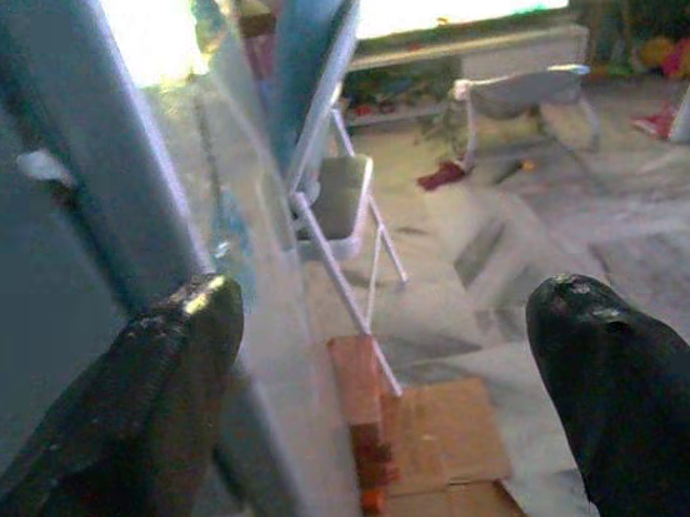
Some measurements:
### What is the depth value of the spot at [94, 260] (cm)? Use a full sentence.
The depth of the spot at [94, 260] is 21.6 cm.

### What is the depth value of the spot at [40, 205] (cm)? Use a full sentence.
The depth of the spot at [40, 205] is 19.9 cm.

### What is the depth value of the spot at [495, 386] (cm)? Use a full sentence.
The depth of the spot at [495, 386] is 105.7 cm.

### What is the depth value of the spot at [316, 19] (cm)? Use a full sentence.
The depth of the spot at [316, 19] is 71.8 cm.

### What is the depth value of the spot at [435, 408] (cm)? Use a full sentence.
The depth of the spot at [435, 408] is 102.4 cm.

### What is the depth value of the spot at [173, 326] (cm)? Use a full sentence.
The depth of the spot at [173, 326] is 7.5 cm.

